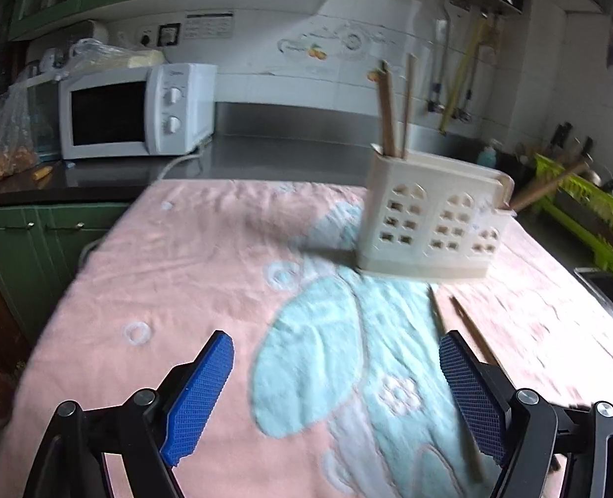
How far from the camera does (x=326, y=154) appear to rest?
90.3 centimetres

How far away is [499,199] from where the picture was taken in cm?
30.5

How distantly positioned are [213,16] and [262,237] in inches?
36.62

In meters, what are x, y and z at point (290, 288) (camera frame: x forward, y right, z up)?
(0.328, -0.017, -0.042)

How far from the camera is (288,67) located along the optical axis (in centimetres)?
94.7

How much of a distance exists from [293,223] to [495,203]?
284 mm

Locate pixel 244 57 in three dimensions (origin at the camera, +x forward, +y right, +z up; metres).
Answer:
(0.907, -0.233, 0.671)

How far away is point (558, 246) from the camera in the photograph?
56.9cm

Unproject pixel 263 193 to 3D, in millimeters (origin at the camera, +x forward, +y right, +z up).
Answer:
(540, -78, 99)

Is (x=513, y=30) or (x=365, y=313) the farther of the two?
(x=513, y=30)

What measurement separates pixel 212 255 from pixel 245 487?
26.6 cm

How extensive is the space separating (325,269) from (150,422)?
0.308 metres

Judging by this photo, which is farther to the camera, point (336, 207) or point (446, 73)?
point (446, 73)

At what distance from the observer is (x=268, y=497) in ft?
0.474

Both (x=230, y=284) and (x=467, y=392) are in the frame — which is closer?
(x=467, y=392)

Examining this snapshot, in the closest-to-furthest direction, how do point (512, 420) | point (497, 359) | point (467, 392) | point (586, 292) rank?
1. point (512, 420)
2. point (467, 392)
3. point (497, 359)
4. point (586, 292)

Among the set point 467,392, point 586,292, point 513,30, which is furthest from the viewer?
point 513,30

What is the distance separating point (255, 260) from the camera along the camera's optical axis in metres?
0.365

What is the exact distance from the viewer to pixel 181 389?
0.260ft

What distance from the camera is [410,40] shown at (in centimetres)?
90.3

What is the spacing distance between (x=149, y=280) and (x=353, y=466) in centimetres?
27.2

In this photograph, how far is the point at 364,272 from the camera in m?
0.365

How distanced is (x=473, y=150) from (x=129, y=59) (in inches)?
52.37
